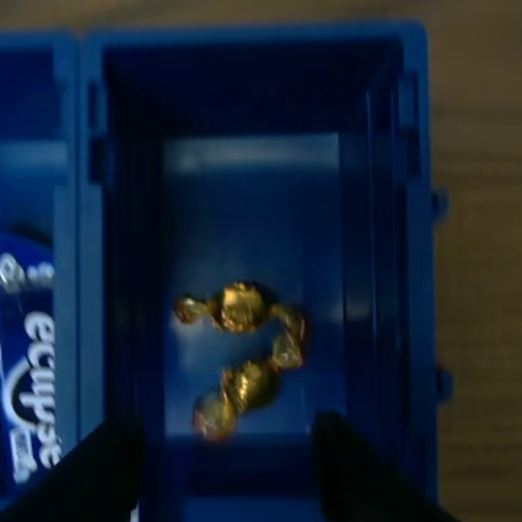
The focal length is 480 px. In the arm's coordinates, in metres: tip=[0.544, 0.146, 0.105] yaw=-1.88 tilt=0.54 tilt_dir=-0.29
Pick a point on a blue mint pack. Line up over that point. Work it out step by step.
Blue mint pack: pixel (15, 306)
Spot straight below the gripper: (239, 345)
Error right in the picture ~ -0.082 m
Error up in the picture ~ 0.017 m
Picture right, in the arm's axes = (cos(yaw), sin(yaw)) = (cos(-1.88), sin(-1.88)) = (-0.304, -0.953)
Picture up, in the arm's axes = (-sin(yaw), cos(yaw)) = (0.953, -0.304)
Move = error right * picture right + error up * picture up = -0.082 * (-0.304, -0.953) + 0.017 * (0.953, -0.304) = (0.041, 0.073) m
Target = tip + move = (0.544, 0.146) + (0.041, 0.073) = (0.585, 0.219) m
Length of the move = sqrt(0.041**2 + 0.073**2) = 0.084 m
Lined up already (within 0.02 m)? 0.084 >= 0.02, so no
